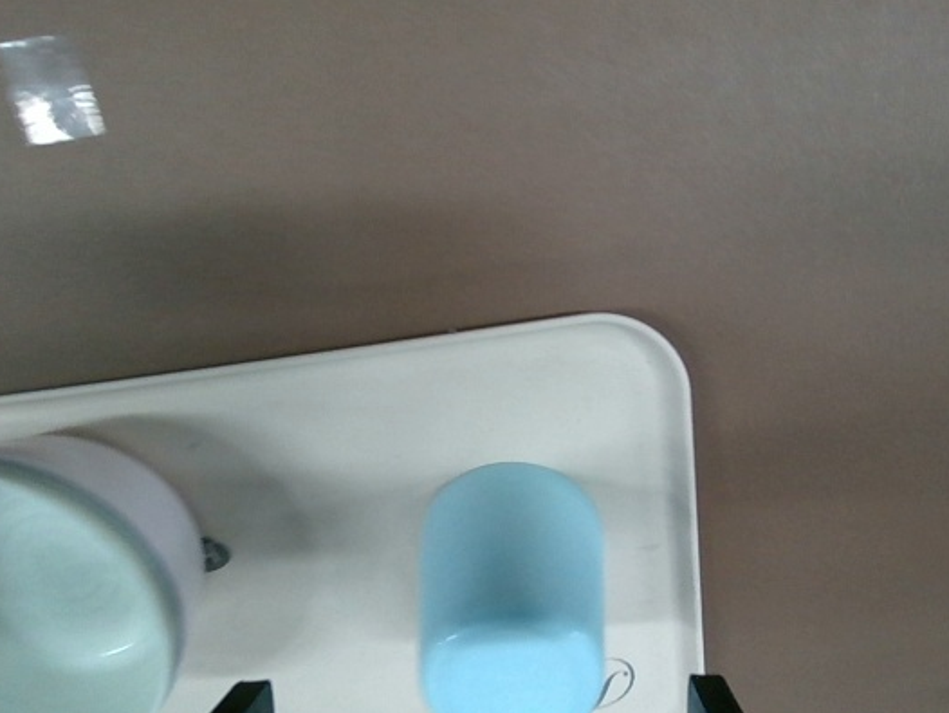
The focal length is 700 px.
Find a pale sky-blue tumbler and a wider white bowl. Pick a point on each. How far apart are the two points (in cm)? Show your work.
Pale sky-blue tumbler: at (509, 603), depth: about 19.9 cm
Wider white bowl: at (47, 629), depth: about 27.3 cm
Difference in the image plane: about 18.7 cm
Depth difference = 27.3 - 19.9 = 7.4 cm
Straight-line distance = sqrt(difference in the image plane^2 + depth difference^2) = sqrt(18.7^2 + 7.4^2) = 20.1 cm
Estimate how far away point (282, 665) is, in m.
0.30
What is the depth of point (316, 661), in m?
0.30
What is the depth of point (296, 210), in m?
0.24
